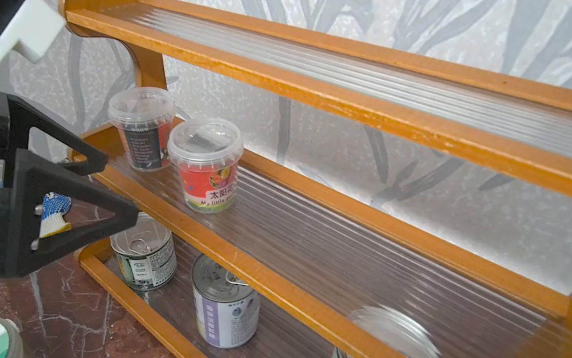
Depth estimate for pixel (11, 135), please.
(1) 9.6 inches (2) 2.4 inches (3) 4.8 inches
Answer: (1) 9.6 inches
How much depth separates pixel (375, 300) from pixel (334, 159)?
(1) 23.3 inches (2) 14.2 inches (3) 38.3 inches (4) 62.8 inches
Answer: (2) 14.2 inches
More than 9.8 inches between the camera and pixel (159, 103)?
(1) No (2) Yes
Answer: (2) Yes
